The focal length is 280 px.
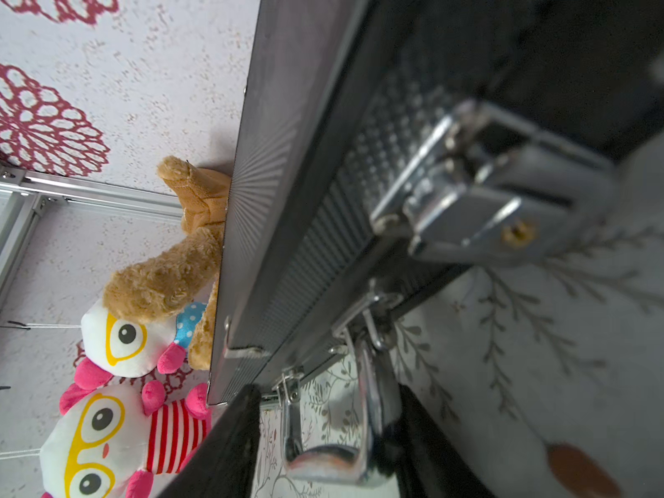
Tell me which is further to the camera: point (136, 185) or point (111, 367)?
point (136, 185)

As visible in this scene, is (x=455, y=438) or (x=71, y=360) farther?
(x=71, y=360)

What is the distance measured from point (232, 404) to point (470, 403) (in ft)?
0.23

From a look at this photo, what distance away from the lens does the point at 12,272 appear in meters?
0.40

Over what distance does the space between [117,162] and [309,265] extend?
524 mm

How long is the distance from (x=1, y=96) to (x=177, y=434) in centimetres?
45.8

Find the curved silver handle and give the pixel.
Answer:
(360, 409)

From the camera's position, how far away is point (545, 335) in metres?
0.07

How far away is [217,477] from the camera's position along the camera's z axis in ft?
0.20

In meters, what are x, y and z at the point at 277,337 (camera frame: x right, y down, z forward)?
(-0.022, 0.032, 0.110)

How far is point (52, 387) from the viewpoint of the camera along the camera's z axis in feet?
1.28

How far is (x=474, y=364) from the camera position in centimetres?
8.4

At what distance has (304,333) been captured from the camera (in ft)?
0.36

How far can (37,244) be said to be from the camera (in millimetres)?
435

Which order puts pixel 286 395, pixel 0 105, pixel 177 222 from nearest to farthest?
pixel 286 395
pixel 0 105
pixel 177 222

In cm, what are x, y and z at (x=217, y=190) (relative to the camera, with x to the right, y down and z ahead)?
(-15.9, -7.5, 37.9)

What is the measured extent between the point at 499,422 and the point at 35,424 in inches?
22.17

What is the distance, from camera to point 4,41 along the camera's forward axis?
11.08 inches
